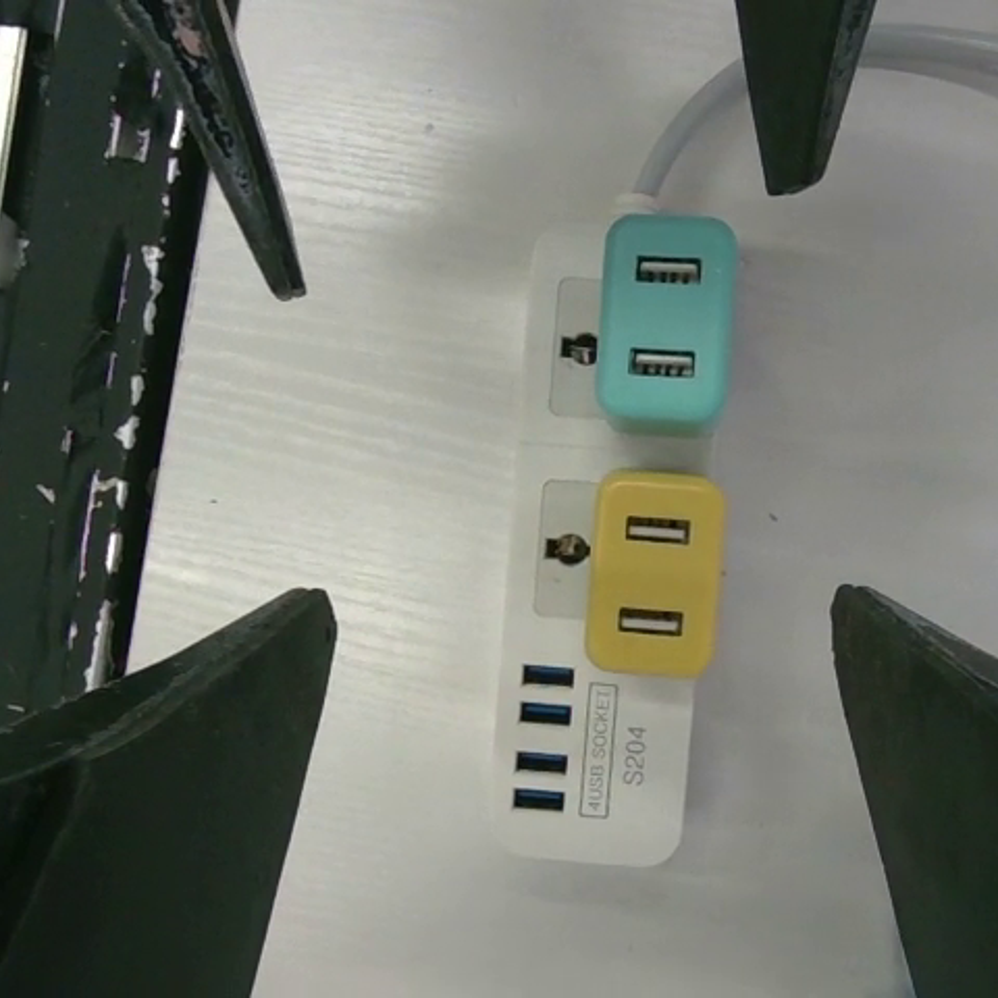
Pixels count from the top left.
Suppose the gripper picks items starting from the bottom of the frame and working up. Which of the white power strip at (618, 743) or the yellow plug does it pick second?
the yellow plug
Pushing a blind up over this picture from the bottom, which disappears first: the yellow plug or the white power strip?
the white power strip
